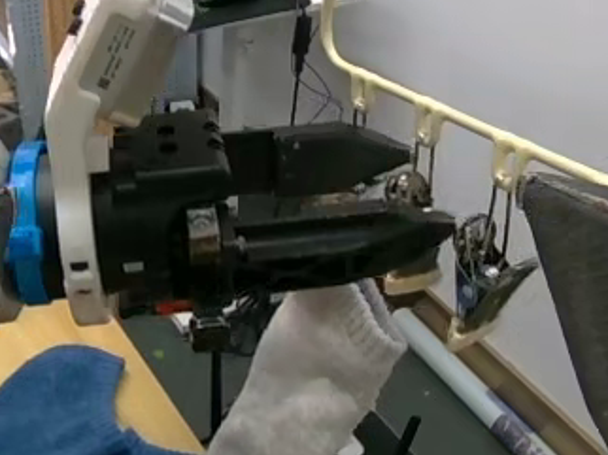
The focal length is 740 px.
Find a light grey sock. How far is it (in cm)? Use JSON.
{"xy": [329, 348], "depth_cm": 25.9}
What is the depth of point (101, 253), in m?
0.216
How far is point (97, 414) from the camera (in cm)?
38.7
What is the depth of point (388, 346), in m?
0.253
